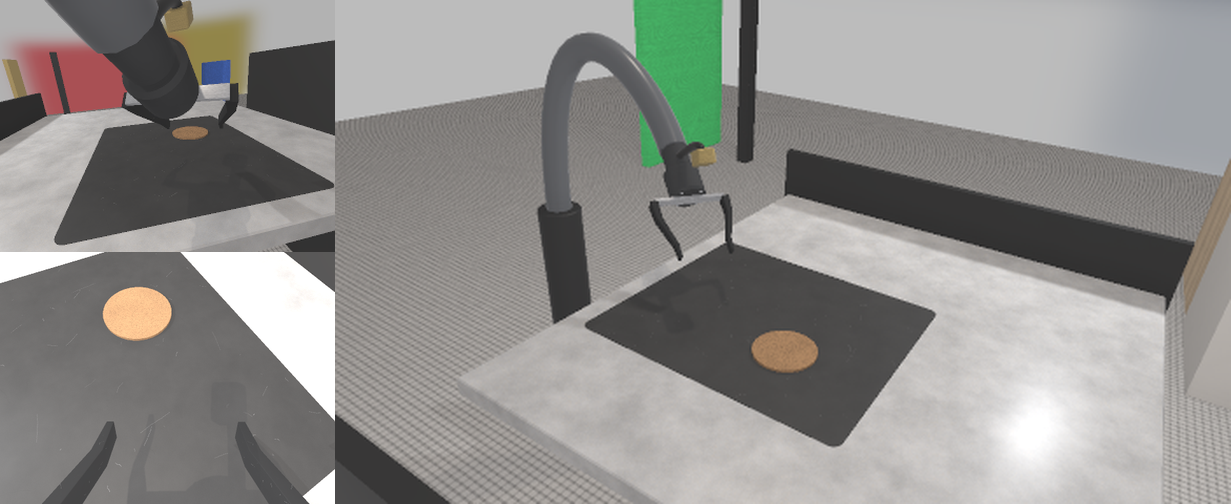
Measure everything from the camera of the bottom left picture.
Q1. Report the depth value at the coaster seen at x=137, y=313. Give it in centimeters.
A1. approx. 28.7 centimeters

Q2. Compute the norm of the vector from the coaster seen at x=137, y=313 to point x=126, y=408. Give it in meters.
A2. approx. 0.138 meters

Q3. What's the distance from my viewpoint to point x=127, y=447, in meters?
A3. approx. 0.215 meters

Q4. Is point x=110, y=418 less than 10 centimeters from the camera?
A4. no

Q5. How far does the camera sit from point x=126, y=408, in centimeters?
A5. approx. 23.3 centimeters

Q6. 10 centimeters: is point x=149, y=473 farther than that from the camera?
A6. yes

